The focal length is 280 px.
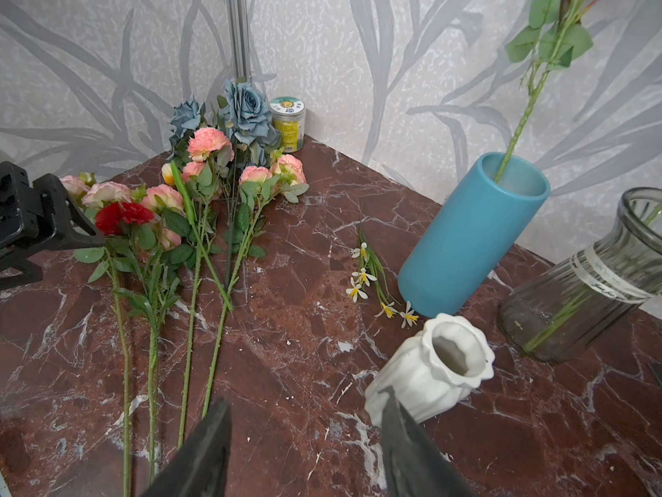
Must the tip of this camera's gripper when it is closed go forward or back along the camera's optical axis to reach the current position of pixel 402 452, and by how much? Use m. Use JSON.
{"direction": "back", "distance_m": 0.017}

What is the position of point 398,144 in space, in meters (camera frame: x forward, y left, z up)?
(0.621, -0.140, 0.209)

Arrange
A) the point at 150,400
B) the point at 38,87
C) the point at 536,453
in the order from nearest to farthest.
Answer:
the point at 150,400 < the point at 536,453 < the point at 38,87

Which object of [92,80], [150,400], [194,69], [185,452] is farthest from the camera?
[194,69]

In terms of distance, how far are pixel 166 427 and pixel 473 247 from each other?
39.6 centimetres

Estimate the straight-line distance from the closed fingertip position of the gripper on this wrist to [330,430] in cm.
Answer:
27.6

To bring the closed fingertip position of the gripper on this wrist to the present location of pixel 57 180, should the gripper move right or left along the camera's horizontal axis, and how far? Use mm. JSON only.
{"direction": "left", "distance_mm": 244}

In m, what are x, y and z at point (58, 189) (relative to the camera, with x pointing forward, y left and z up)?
(0.227, 0.246, 0.049)

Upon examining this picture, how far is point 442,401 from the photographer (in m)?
0.227

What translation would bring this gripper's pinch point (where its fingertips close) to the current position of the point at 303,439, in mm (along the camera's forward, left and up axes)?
(222, 25, -153)

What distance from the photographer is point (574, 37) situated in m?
0.283

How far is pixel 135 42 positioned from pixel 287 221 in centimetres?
44.6

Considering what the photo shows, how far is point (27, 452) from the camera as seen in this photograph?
0.865ft

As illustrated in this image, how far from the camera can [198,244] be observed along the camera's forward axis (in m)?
0.434

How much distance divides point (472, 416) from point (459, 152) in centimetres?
42.2

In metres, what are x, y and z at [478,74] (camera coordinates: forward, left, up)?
(0.485, -0.237, 0.266)

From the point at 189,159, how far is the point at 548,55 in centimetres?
53.4

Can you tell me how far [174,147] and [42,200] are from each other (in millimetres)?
345

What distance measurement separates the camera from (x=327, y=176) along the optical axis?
0.619m

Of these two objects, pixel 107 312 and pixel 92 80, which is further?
pixel 92 80

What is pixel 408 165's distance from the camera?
0.635 meters

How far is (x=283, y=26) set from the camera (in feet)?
2.023

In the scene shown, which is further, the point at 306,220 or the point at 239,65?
the point at 239,65

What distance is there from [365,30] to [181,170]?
428 mm

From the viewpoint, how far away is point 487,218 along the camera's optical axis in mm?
305

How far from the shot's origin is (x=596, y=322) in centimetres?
35.1
